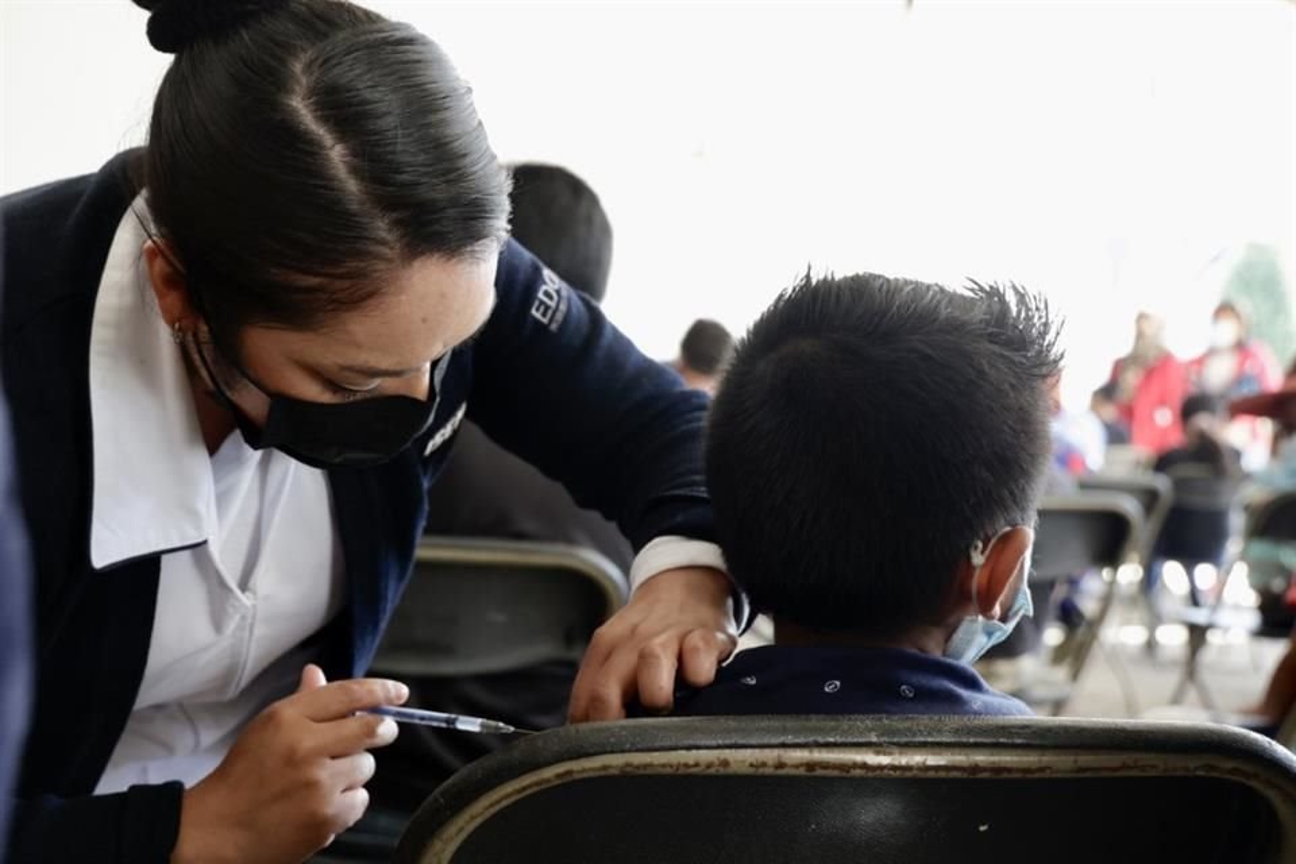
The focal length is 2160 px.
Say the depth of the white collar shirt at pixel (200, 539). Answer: 1.36 m
